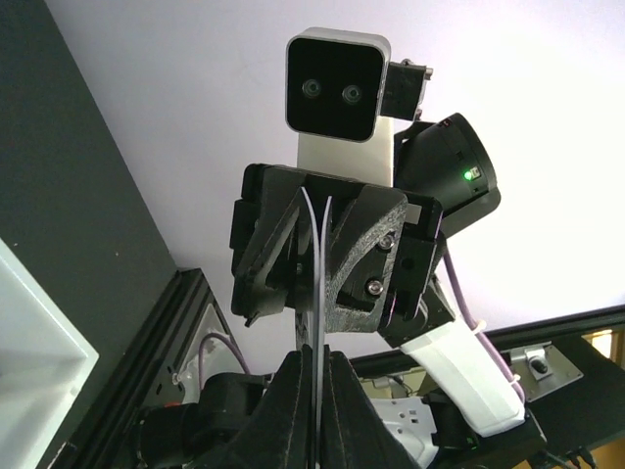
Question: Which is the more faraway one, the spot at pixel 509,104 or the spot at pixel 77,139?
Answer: The spot at pixel 509,104

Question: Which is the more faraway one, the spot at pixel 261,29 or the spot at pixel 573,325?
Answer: The spot at pixel 573,325

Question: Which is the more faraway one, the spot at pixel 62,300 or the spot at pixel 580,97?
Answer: The spot at pixel 580,97

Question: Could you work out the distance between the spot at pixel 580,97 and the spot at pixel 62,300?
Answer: Around 731 mm

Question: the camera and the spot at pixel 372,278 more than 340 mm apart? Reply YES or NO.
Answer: NO

